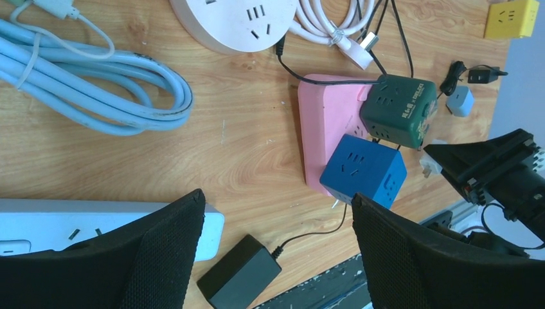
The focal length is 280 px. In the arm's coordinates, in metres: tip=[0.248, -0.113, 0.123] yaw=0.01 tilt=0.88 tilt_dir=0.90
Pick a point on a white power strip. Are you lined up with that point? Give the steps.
White power strip: at (40, 222)
Where the gripper would land if it went straight down: (197, 152)
Error right in the picture ~ -0.107 m
Error up in the picture ~ -0.024 m
Picture right, in the arm's axes = (cos(yaw), sin(yaw)) = (cos(0.01), sin(0.01)) = (1.000, 0.010)
Picture up, in the arm's axes = (-sin(yaw), cos(yaw)) = (-0.010, 1.000)
Move = error right * picture right + error up * picture up = -0.107 * (1.000, 0.010) + (-0.024) * (-0.010, 1.000) = (-0.107, -0.025) m
Target = tip + move = (0.248, -0.113) + (-0.107, -0.025) = (0.141, -0.138) m
Distance to move = sqrt((-0.107)**2 + (-0.025)**2) = 0.110 m
Lined up (within 0.02 m)? 0.110 >= 0.02, so no
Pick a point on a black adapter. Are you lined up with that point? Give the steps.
Black adapter: at (247, 270)
Where the gripper would land if it went straight down: (197, 152)
Error right in the picture ~ 0.033 m
Error up in the picture ~ -0.113 m
Picture right, in the arm's axes = (cos(yaw), sin(yaw)) = (cos(0.01), sin(0.01)) = (1.000, 0.010)
Picture up, in the arm's axes = (-sin(yaw), cos(yaw)) = (-0.010, 1.000)
Move = error right * picture right + error up * picture up = 0.033 * (1.000, 0.010) + (-0.113) * (-0.010, 1.000) = (0.034, -0.113) m
Target = tip + move = (0.248, -0.113) + (0.034, -0.113) = (0.282, -0.226) m
Distance to move = sqrt(0.034**2 + (-0.113)**2) = 0.118 m
Lined up (within 0.02 m)? 0.118 >= 0.02, so no
